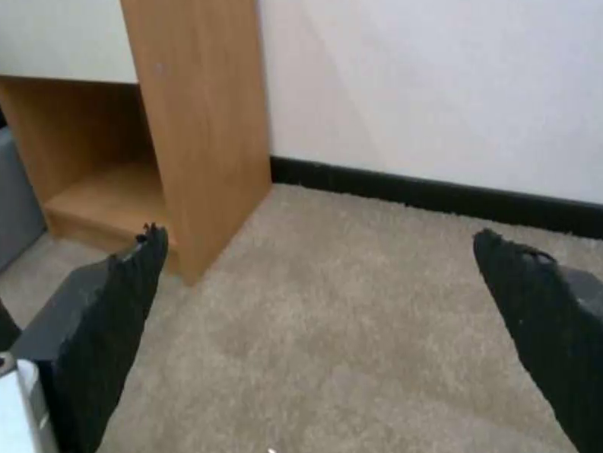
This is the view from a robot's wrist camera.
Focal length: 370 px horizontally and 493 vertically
What is the distance between the camera and the spot at pixel (x=461, y=404)?
a: 464 mm
b: 832 mm
c: 1492 mm
a
Quick check: how far is the spot at pixel (x=65, y=256) from the spot at pixel (x=483, y=425)?
a: 1552 mm
b: 793 mm
c: 3040 mm
b
which is deeper the spot at pixel (x=73, y=404) or the spot at pixel (x=483, y=425)
a: the spot at pixel (x=73, y=404)
b: the spot at pixel (x=483, y=425)
b
What is the direct line distance between the spot at pixel (x=461, y=404) and the spot at pixel (x=488, y=247)?
a: 1977 mm
b: 1171 mm
c: 411 mm
d: 694 mm
c
I wonder if the spot at pixel (x=65, y=256) is further away from the camera than the spot at pixel (x=488, y=247).
a: No
b: Yes
b
Depth reading at the spot at pixel (x=547, y=327)?
a: 791 mm
b: 386 mm
c: 92 mm
d: 189 mm
c
Find the distance between the spot at pixel (x=287, y=330) and the camera.
a: 1192 mm
b: 571 mm
b
What's the 3D distance the spot at pixel (x=547, y=327) to the spot at pixel (x=287, y=330)?
a: 230 mm
b: 338 mm
c: 497 mm
d: 157 mm
c
